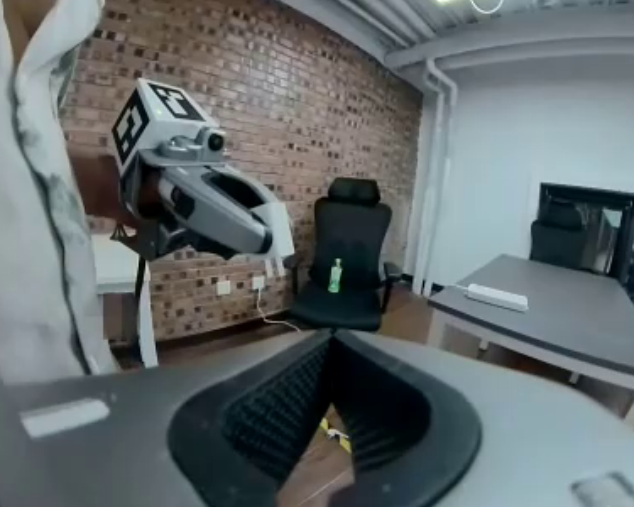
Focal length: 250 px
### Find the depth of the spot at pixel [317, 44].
57 in

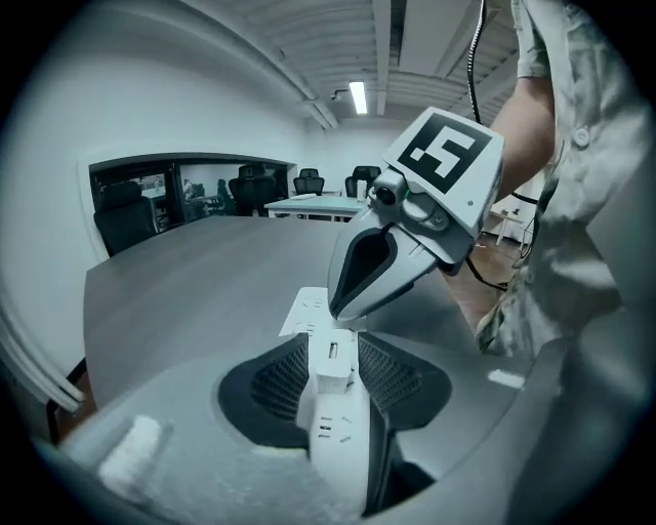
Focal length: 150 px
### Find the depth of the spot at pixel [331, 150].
129 in

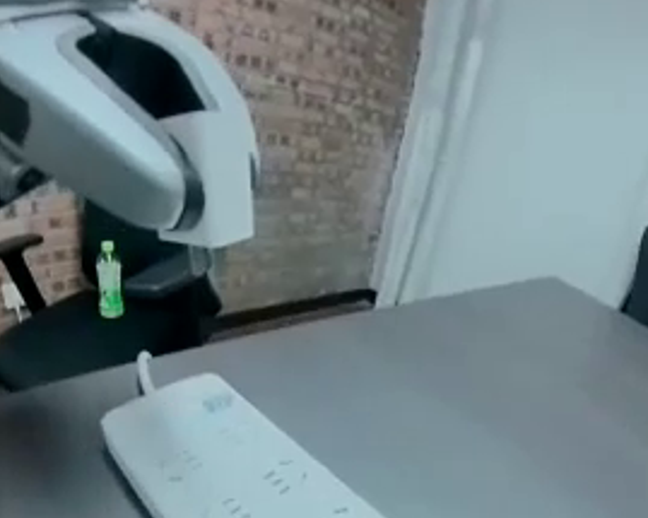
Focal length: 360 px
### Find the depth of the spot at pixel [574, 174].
54 in

